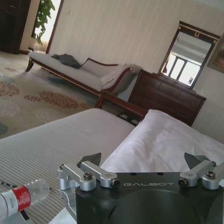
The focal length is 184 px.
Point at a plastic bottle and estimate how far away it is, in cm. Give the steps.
Pixel: (11, 201)
Opposite edges: (10, 189), (19, 212)
Size in the image = sqrt((19 - 10)^2 + (212 - 189)^2) = 25 px
Actual size: about 6.3 cm
Distance = focal length * actual size / size in the image = 184 * 6.3 / 25 = 46.4 cm
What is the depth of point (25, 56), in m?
4.242
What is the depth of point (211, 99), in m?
3.269
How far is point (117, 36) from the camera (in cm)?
347.2
